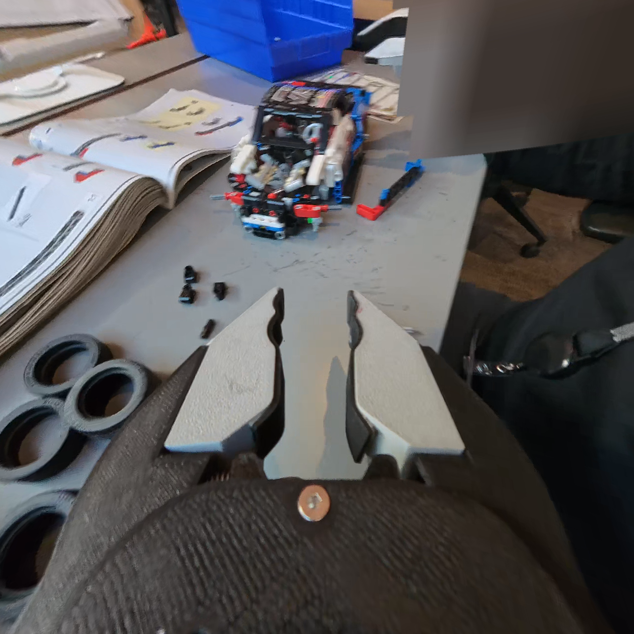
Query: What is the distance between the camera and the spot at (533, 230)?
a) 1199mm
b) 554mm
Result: a)
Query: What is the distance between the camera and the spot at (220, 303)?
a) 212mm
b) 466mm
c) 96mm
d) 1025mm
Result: a)
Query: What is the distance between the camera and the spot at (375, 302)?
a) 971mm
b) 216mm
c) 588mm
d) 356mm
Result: b)
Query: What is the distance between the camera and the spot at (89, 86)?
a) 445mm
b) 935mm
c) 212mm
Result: a)
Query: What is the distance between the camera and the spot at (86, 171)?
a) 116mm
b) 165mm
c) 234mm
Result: c)
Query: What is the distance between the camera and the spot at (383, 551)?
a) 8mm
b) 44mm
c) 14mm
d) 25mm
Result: b)
